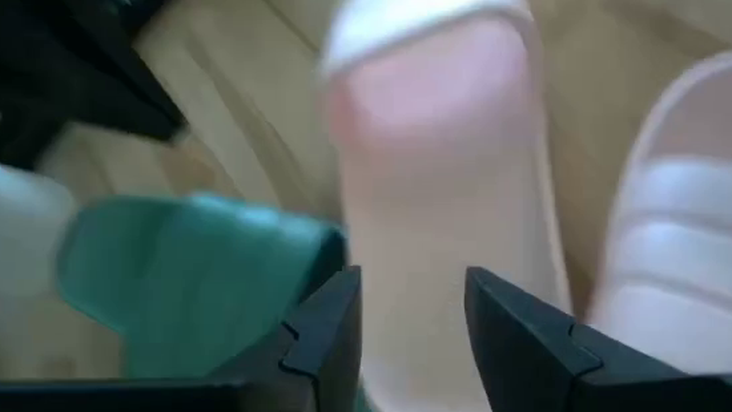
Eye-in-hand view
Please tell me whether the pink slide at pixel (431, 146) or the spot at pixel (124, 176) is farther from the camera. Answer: The spot at pixel (124, 176)
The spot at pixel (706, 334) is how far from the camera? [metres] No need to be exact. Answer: 0.14 m
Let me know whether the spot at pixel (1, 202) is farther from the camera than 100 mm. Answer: Yes
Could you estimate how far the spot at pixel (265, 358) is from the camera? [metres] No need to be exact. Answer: 0.06 m
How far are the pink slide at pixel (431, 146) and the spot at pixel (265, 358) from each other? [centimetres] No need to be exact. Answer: 12 cm
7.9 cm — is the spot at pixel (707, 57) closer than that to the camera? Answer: No
